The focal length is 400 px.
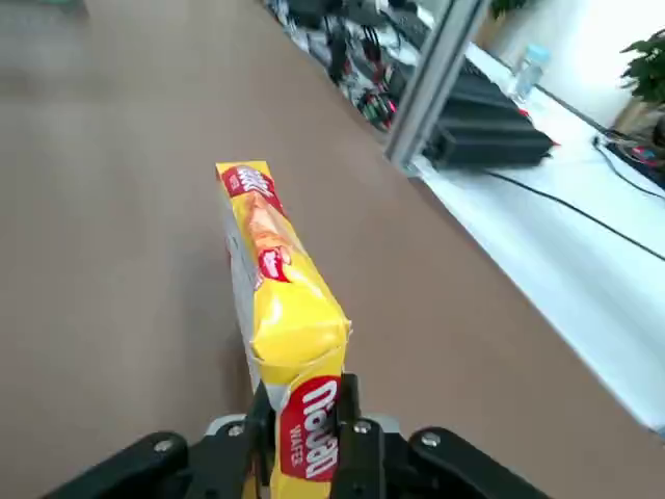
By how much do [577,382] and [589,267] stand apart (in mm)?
222

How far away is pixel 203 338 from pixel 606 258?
0.585m

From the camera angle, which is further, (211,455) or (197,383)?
(197,383)

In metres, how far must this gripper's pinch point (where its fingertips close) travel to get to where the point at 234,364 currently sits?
0.191

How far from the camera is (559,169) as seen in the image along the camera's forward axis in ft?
2.572

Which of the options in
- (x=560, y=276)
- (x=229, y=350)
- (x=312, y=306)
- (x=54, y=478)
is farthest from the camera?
(x=560, y=276)

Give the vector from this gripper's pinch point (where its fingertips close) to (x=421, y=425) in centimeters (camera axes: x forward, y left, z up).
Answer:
(18.0, -8.2, -9.1)

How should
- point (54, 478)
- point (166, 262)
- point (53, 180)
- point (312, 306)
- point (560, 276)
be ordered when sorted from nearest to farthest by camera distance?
point (312, 306), point (54, 478), point (166, 262), point (53, 180), point (560, 276)

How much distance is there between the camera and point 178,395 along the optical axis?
11.80 inches

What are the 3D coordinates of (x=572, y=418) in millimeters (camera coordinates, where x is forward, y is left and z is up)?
(381, -227, -160)

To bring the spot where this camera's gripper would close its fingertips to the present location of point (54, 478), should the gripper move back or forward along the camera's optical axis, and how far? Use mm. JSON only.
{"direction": "forward", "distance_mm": 91}

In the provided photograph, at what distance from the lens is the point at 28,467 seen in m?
0.247

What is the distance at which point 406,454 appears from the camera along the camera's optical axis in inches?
4.13

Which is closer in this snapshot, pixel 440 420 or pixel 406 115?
pixel 440 420

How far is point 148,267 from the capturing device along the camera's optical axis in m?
0.369

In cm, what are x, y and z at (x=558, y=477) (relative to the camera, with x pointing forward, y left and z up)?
(33.5, -18.9, -19.0)

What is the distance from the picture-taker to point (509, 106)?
80.6 cm

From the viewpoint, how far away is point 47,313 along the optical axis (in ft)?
1.032

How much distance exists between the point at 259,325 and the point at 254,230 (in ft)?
0.167

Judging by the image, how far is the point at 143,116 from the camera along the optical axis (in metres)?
0.524

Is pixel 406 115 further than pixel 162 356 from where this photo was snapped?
Yes

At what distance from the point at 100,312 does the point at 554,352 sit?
17.60 inches

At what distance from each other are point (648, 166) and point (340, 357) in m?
1.065

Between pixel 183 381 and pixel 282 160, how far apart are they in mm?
324

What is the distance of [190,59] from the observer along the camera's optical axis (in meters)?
0.668

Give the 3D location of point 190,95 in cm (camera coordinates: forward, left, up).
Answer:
(59.3, 21.2, 23.2)

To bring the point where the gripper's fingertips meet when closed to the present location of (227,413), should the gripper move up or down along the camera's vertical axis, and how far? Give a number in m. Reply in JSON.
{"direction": "down", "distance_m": 0.067}
